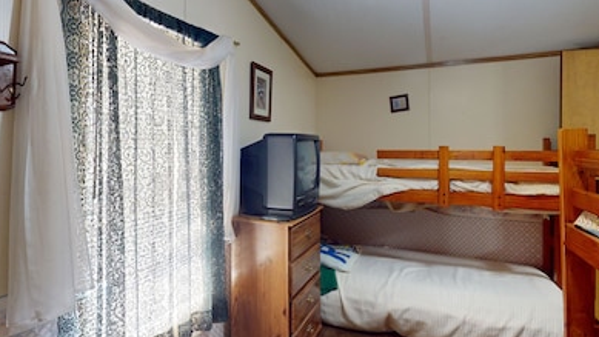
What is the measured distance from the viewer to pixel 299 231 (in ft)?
7.14

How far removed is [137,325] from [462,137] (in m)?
3.15

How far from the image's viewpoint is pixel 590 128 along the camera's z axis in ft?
10.0

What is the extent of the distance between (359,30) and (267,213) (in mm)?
1799

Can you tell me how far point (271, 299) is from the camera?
2.04 metres

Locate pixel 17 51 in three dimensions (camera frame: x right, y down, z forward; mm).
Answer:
(-870, -355, 1142)

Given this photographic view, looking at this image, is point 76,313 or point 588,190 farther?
point 588,190

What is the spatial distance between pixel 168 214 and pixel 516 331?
2.12 metres

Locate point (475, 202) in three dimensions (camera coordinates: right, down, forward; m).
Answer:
(1.14, 0.24, 2.56)

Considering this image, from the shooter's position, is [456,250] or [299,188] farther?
[456,250]

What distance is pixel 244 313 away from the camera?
6.93ft

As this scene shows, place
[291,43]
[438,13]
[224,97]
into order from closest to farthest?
[224,97] < [438,13] < [291,43]

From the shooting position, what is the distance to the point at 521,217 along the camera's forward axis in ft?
10.6

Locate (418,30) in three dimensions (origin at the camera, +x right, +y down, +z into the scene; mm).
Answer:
(900, -1056, 3108)

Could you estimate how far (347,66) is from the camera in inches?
152

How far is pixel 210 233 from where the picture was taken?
6.43 ft

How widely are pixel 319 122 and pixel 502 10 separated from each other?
1858 millimetres

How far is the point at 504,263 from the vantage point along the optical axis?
304cm

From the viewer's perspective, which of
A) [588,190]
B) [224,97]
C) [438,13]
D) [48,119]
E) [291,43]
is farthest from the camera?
[291,43]

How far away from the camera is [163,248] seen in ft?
5.53

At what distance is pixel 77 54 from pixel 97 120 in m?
0.23

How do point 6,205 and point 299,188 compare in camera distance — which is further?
point 299,188

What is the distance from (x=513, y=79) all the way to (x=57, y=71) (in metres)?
3.50
